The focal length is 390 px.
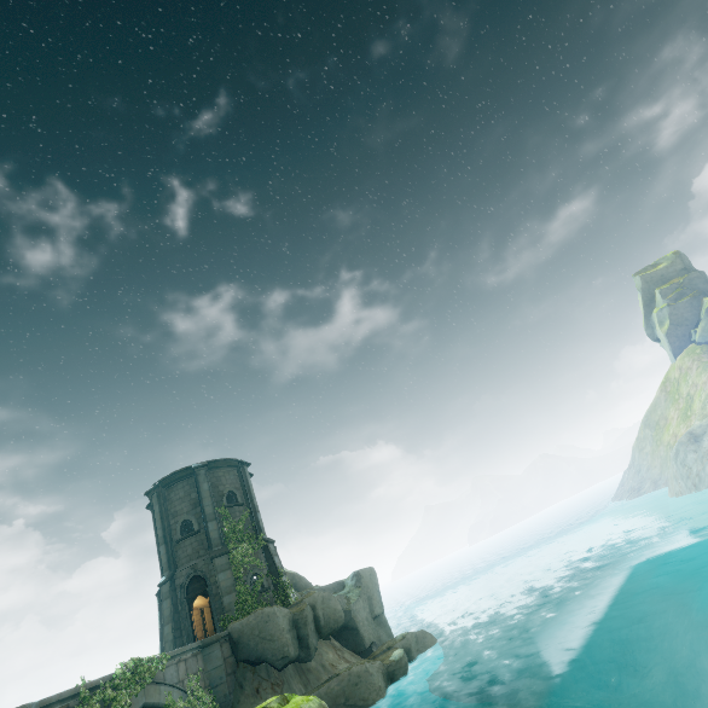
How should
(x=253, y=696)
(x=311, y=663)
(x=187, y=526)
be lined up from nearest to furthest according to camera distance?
1. (x=253, y=696)
2. (x=311, y=663)
3. (x=187, y=526)

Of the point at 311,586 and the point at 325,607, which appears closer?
the point at 325,607

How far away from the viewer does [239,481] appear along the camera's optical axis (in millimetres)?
26597

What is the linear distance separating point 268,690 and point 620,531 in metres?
46.0

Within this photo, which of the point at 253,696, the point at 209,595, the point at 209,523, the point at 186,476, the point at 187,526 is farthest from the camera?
the point at 187,526

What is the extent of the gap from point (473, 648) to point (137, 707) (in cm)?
4819

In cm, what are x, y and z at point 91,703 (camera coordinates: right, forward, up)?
(-785, 1118, -1042)

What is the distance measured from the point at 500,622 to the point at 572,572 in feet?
38.4

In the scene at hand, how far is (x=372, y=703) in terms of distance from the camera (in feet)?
54.4

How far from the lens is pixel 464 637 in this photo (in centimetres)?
5514

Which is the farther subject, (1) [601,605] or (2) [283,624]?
(1) [601,605]

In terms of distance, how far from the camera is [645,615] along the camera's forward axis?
28.0 metres

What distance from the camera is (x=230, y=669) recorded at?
17.9 metres

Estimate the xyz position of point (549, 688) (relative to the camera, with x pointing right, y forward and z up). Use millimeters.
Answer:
(13308, 26783, -23020)

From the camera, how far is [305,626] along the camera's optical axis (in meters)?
20.0

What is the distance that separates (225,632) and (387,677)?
26.7 feet

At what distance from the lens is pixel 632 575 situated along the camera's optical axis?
3510 cm

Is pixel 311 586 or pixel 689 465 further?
pixel 689 465

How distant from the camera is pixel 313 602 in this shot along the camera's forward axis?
21.8m

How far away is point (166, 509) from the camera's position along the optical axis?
950 inches

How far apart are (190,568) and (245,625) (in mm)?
5316

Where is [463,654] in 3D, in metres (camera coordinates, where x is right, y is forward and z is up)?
(13.21, 47.44, -36.86)

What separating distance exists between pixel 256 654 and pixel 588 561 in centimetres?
4814
